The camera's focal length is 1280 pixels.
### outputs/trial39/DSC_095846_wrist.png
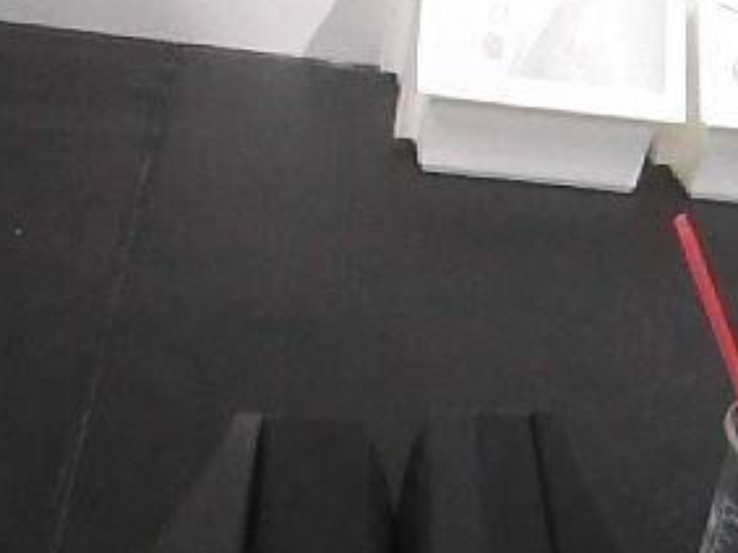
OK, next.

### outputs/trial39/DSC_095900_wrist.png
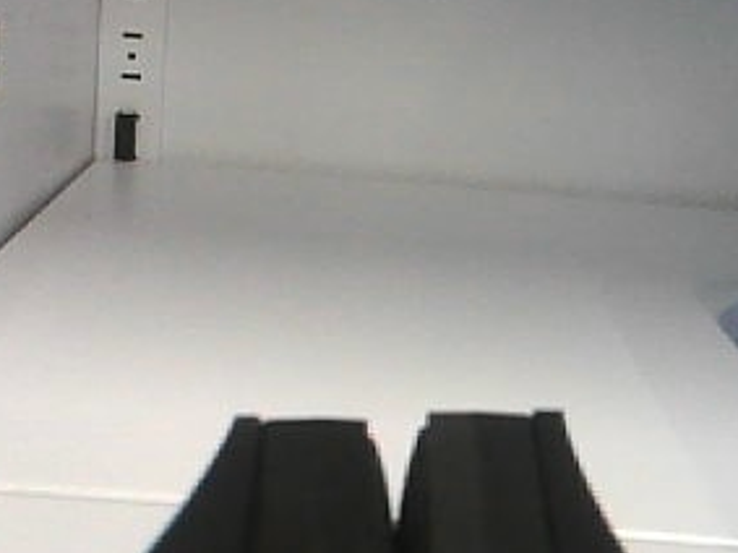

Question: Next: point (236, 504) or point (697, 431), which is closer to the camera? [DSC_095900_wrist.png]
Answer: point (236, 504)

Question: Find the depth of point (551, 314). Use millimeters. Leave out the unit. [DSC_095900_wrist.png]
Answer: 433

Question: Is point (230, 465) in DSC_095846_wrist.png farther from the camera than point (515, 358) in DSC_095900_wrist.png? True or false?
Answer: False.

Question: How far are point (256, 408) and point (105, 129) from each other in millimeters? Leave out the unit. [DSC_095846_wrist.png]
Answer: 291

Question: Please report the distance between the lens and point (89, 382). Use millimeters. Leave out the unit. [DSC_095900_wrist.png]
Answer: 341

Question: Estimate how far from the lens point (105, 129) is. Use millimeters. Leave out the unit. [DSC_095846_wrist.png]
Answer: 719

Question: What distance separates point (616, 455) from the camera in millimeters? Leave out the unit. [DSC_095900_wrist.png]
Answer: 324

